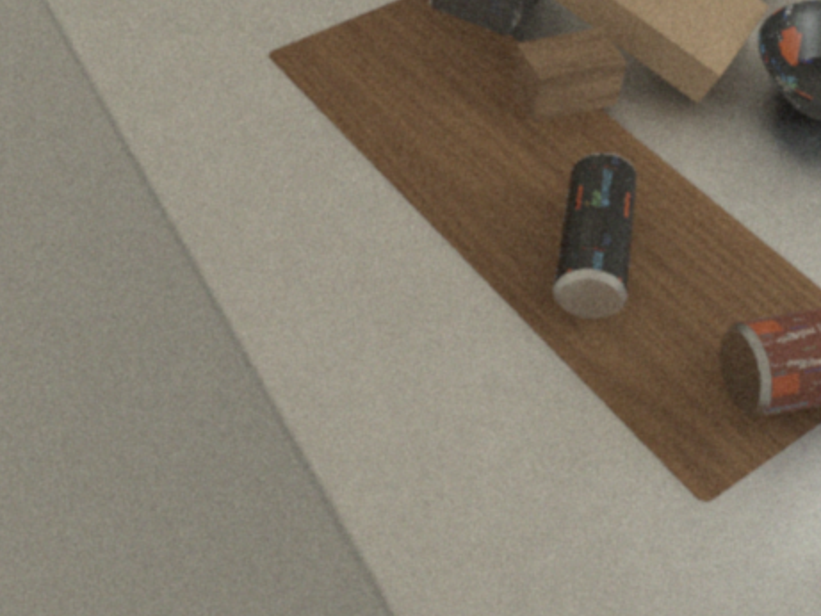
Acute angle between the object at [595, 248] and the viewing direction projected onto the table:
10 deg
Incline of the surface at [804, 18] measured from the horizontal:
55 deg
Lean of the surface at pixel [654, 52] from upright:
0 deg
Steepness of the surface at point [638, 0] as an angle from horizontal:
19 deg
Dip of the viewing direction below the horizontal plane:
51 deg
